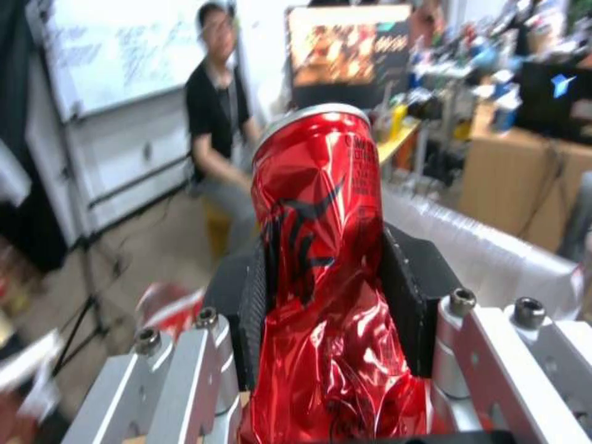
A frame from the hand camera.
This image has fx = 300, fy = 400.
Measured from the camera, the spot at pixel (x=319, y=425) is 94 millimetres away.
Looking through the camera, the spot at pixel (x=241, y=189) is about 1643 millimetres away.
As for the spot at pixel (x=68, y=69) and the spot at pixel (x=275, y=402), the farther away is the spot at pixel (x=68, y=69).
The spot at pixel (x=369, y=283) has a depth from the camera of 108 millimetres.
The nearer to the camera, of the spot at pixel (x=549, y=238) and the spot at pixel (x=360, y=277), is the spot at pixel (x=360, y=277).
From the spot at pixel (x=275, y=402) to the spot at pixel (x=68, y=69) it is 2329 millimetres.
